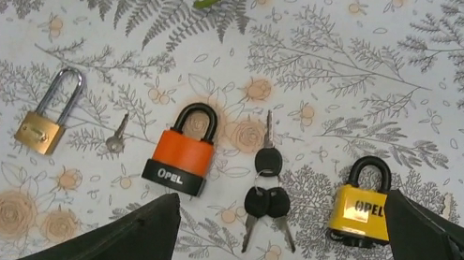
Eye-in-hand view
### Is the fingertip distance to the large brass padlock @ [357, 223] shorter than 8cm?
No.

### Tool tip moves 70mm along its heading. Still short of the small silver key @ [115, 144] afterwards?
Yes.

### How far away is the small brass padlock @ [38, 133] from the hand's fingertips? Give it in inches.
9.8in from the fingertips.

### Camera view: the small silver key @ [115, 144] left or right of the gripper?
Left, that's it.

